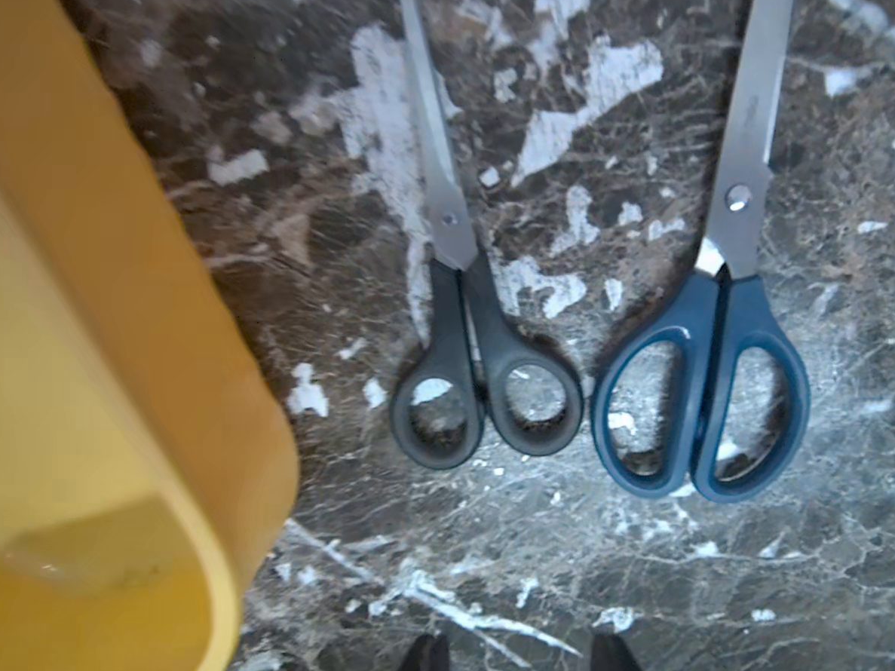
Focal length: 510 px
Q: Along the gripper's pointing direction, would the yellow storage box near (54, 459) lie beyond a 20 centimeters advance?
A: No
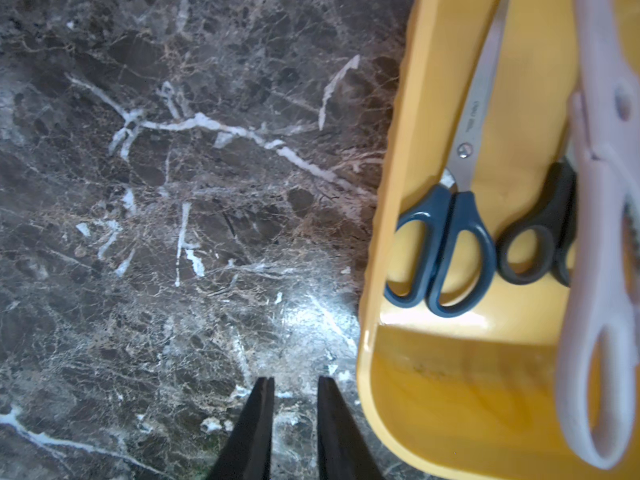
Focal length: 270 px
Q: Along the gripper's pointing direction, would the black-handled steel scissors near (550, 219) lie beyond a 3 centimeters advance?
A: Yes
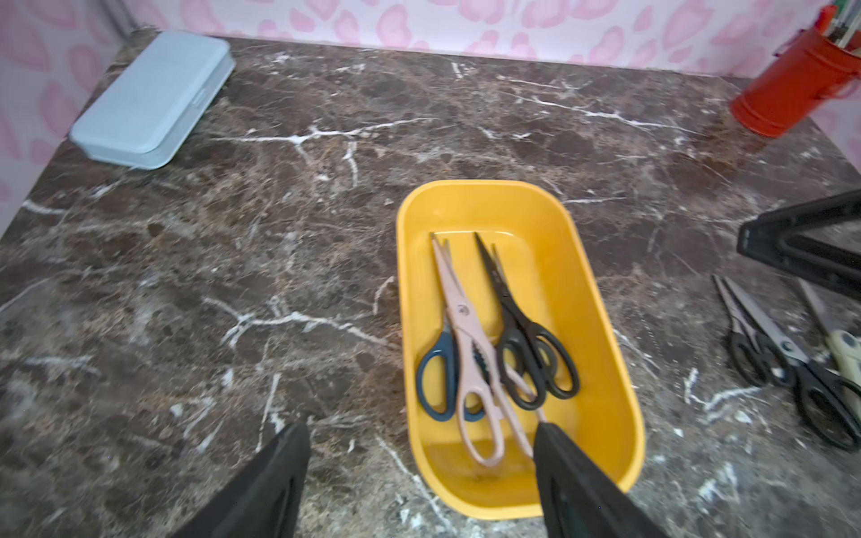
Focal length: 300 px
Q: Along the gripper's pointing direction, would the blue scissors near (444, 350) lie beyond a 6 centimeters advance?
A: Yes
